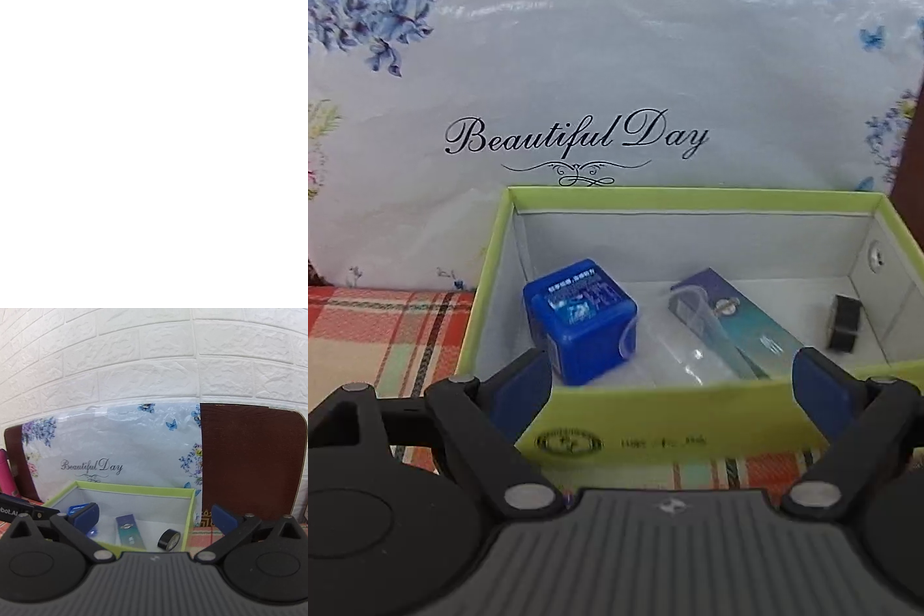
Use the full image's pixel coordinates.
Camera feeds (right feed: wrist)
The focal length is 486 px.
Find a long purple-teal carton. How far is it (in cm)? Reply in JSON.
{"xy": [736, 324], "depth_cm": 32.4}
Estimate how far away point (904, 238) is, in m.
0.314
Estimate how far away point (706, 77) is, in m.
0.287
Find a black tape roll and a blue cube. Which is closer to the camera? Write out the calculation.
Black tape roll: at (845, 322), depth ≈ 32.5 cm
Blue cube: at (580, 317), depth ≈ 27.8 cm
Compare the depths: 27.8 < 32.5
Answer: blue cube
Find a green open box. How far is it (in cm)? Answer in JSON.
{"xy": [730, 421], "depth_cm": 23.2}
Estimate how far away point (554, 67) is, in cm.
27.1
